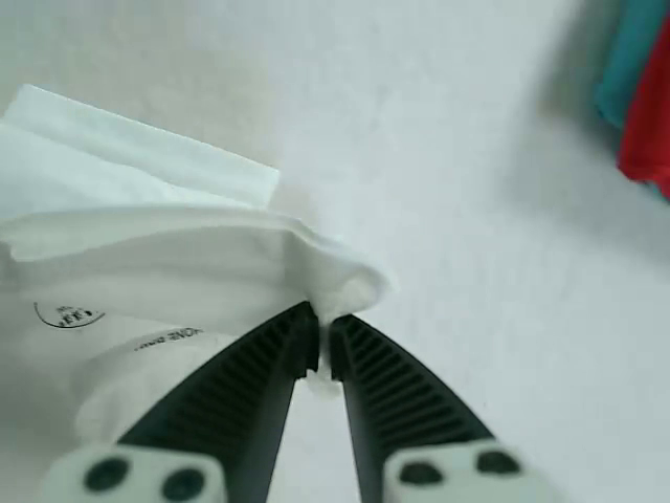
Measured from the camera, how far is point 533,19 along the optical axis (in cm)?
19.6

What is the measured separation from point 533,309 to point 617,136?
0.09m

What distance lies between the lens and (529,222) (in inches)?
8.43

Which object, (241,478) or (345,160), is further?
(345,160)

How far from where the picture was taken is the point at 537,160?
20.8 centimetres

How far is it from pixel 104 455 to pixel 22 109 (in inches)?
6.62

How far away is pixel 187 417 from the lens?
0.09 metres

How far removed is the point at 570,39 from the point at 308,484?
9.36 inches

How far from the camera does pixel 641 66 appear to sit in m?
0.17

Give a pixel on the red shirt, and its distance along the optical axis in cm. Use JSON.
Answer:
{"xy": [649, 126], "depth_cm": 16.0}

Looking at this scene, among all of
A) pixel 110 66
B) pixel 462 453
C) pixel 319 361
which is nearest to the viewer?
pixel 462 453

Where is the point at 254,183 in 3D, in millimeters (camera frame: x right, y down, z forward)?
(-38, -29, 203)

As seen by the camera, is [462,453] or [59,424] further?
[59,424]

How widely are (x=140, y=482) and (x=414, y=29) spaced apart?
0.612 feet

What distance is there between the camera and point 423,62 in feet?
0.65

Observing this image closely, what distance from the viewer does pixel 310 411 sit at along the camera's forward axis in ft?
0.75

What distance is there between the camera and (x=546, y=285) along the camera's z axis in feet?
0.72

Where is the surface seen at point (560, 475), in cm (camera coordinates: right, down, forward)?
(11.1, 11.4, 24.2)
